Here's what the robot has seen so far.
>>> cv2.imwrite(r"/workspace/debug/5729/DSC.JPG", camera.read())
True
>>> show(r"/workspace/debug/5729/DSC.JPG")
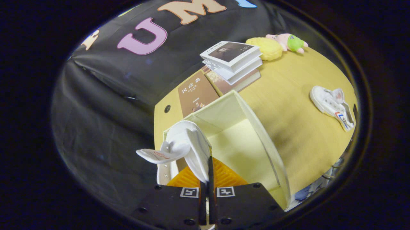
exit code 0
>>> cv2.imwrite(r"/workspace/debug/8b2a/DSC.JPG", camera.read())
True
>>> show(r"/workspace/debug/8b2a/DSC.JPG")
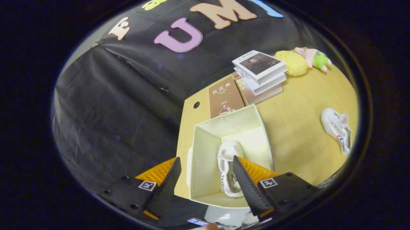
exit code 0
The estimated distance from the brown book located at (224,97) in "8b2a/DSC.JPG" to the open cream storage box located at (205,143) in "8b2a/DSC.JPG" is 29.3 cm.
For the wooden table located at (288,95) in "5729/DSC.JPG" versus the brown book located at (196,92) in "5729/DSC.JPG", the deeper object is the brown book.
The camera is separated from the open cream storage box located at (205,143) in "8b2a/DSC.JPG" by 33.6 cm.
